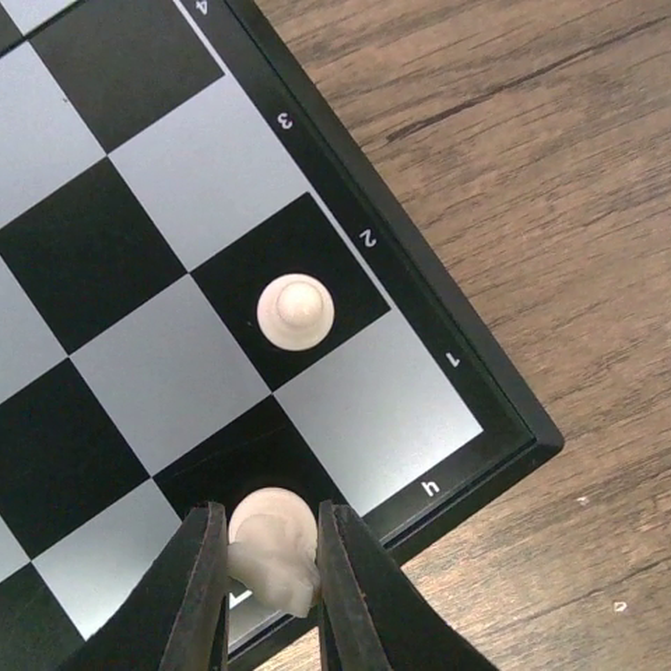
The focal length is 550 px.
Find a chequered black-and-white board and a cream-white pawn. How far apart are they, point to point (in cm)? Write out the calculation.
Chequered black-and-white board: pixel (62, 206), depth ≈ 11.9 cm
Cream-white pawn: pixel (295, 311), depth ≈ 11.2 cm
Difference across the image ≈ 5.6 cm
Depth difference = 11.9 − 11.2 = 0.7 cm
Distance = √(difference across the image² + depth difference²) = √(5.6² + 0.7²) = 5.6 cm
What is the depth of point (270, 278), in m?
0.119
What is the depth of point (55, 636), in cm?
11.7
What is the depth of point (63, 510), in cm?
11.7
